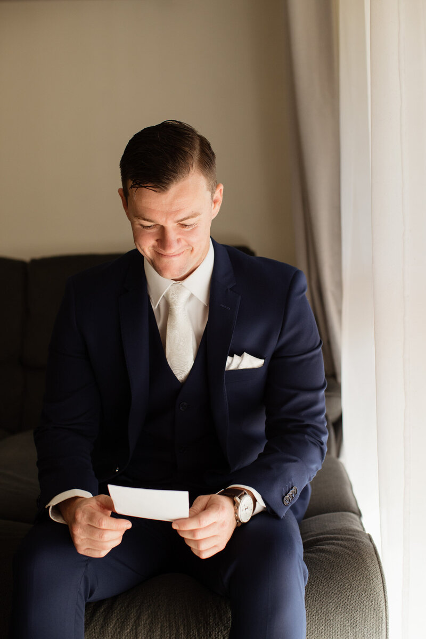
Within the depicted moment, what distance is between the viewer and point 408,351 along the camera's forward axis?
4.01 ft

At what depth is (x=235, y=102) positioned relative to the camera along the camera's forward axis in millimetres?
2572

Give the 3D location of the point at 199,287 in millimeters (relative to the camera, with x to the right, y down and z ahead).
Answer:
(-33, -81, 1391)

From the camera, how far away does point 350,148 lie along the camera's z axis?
1.93 m

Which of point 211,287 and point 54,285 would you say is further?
point 54,285

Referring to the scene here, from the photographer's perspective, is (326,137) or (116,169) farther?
(116,169)

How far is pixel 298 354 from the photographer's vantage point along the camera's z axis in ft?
4.49

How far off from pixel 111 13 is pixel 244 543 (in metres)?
2.44

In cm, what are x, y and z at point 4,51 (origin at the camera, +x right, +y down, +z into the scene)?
(-100, -129, 267)

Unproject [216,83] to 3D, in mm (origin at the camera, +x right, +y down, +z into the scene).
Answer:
(19, -1092, 2566)

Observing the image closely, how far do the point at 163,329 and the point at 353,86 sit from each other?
1.08 metres

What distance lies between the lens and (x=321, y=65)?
2100mm

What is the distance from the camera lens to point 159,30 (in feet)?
8.41

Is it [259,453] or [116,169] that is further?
[116,169]

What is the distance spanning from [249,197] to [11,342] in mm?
1276

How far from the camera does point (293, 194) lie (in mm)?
2363

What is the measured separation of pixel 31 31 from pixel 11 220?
2.96 ft

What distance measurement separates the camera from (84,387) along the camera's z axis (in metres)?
1.41

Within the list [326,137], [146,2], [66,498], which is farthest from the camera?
[146,2]

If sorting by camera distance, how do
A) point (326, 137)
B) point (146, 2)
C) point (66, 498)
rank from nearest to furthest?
point (66, 498), point (326, 137), point (146, 2)

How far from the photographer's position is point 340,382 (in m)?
2.31

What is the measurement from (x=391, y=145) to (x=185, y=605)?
3.62ft

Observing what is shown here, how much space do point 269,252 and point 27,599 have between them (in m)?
1.96
